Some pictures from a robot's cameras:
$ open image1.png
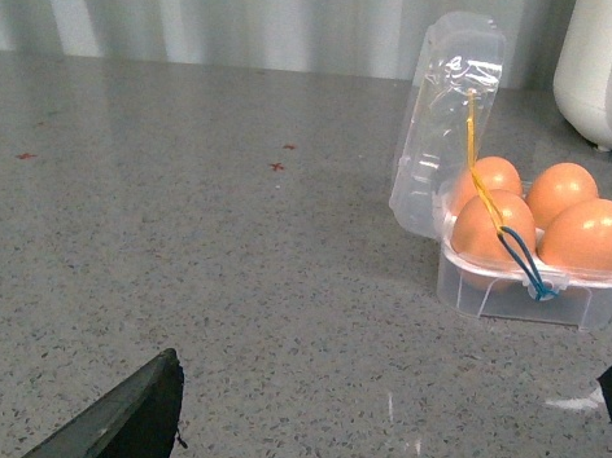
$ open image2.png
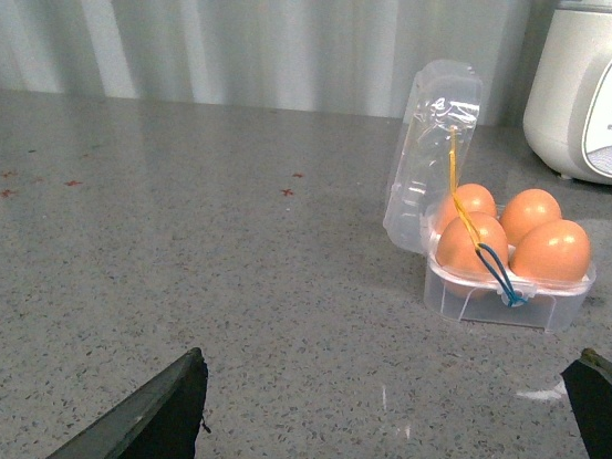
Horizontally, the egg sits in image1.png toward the right.
